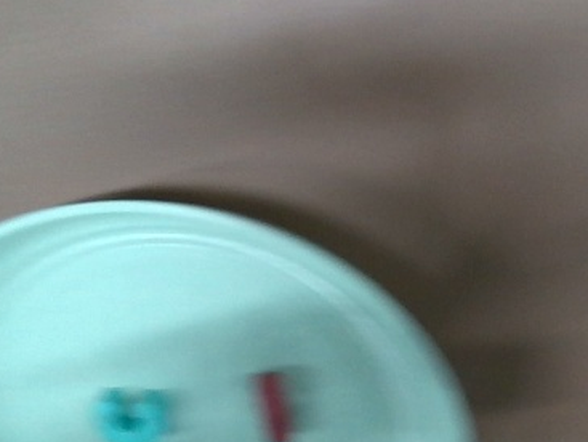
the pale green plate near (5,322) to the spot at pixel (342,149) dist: 12.3 cm
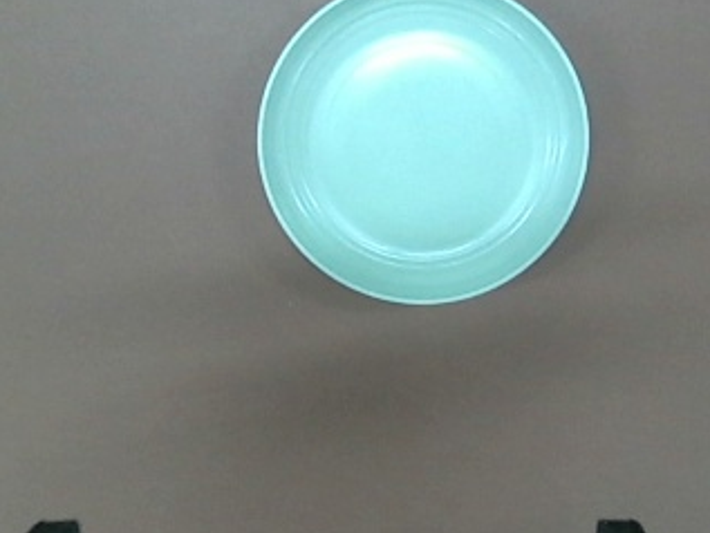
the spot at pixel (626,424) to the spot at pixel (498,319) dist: 11.3 cm
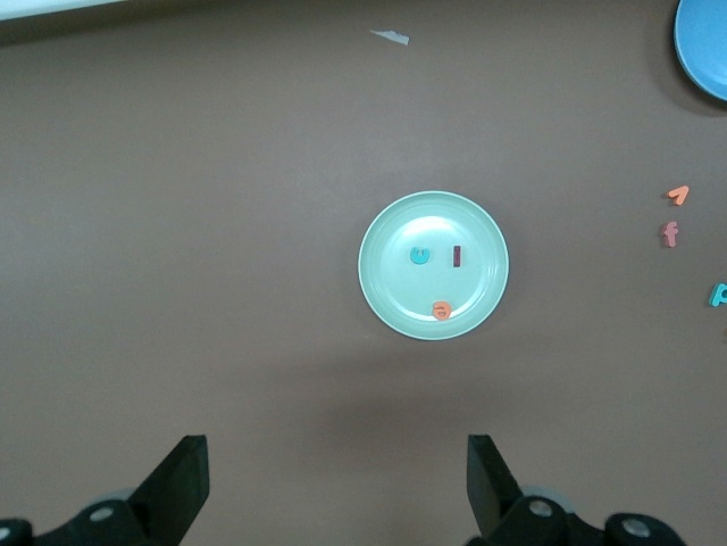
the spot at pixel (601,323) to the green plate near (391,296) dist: 28.9 cm
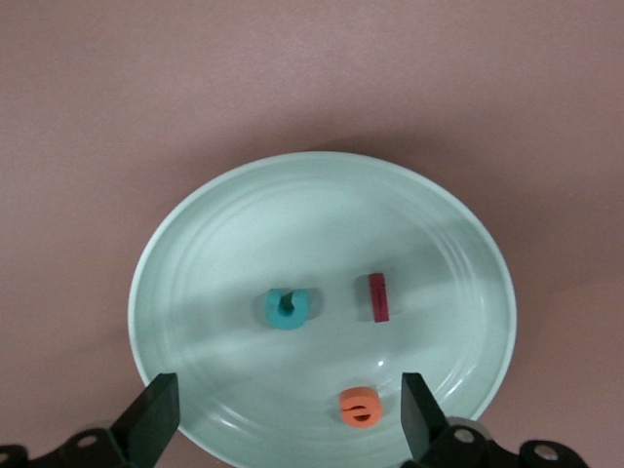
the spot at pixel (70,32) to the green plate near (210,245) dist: 11.4 cm
